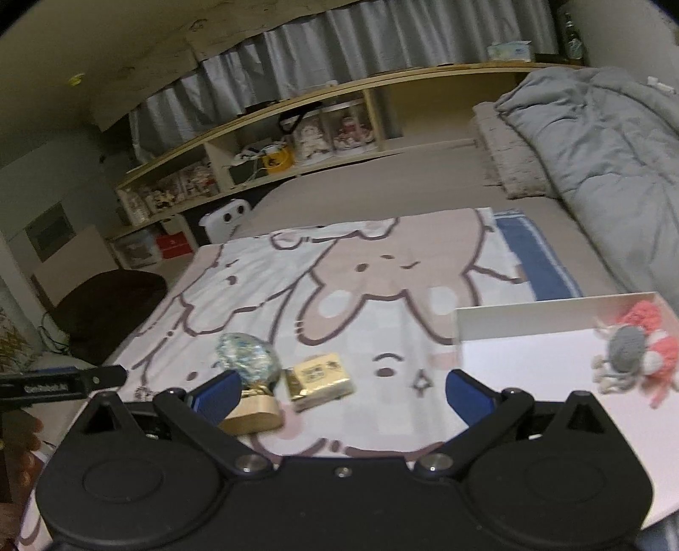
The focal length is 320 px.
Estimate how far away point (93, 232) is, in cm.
140.9
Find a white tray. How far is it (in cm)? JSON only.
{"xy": [530, 322], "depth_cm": 33.0}
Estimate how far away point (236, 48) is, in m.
1.118
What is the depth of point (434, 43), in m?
0.966
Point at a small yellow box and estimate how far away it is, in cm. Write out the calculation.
Position in the image: (320, 375)
Edge pixels: (289, 390), (345, 371)
Span in pixels = √((345 − 289)² + (390 − 371)²) = 59 px
Real span ≈ 6.9 cm
Distance from the camera = focal length × real span ÷ span in pixels = 320 × 6.9 ÷ 59 = 37.4 cm
